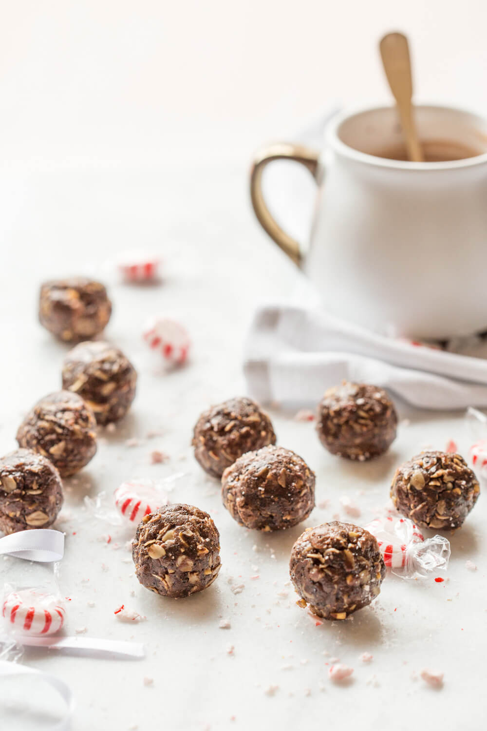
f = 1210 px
Straight-line distance, the gold spoon located at (401, 87) to the chocolate ball with oat located at (177, 550)? Report lengths in mm. A rough figure will do. Just the number.
226
If I'm looking through this camera, how far away is the chocolate ball with oat located at (177, 550)? Report lengths in mm. A rough figure will do. Just the number.
401
Does the chocolate ball with oat located at (177, 550) fit in 46 millimetres of space side to side? Write 1 for yes and 0 for no.
1
I'd like the distance from the camera to the gold spoon. Report lengths in mm. A rough figure will do. Just the number.
509
